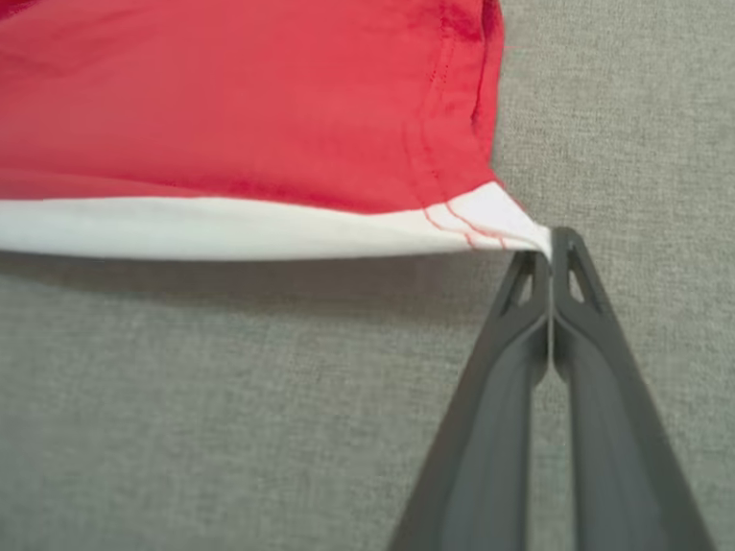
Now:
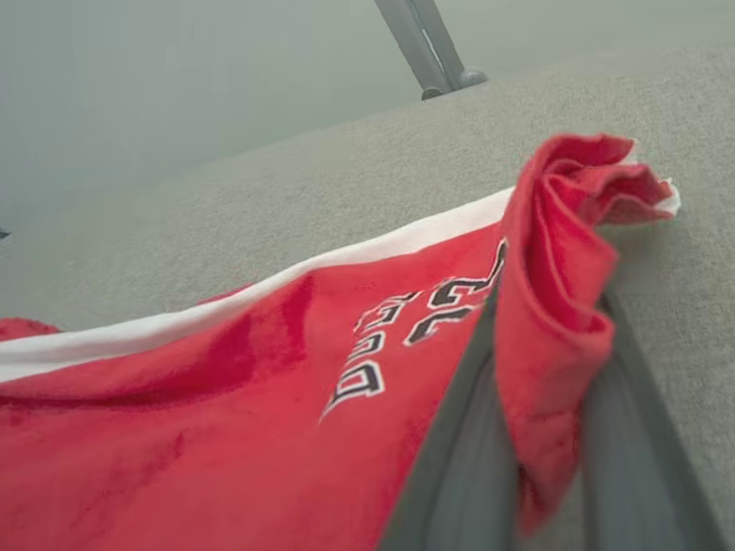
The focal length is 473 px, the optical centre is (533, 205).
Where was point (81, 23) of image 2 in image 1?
out of view
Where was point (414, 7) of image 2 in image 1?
out of view
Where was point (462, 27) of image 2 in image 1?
out of view
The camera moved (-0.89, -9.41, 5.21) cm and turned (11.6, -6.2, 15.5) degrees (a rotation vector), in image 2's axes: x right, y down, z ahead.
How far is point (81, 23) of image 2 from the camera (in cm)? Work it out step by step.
In image 1: out of view, so can't triangulate
Depth by eye ≈ 65.0 cm
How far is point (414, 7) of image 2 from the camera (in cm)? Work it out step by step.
In image 1: out of view, so can't triangulate
Depth by eye ≈ 64.6 cm
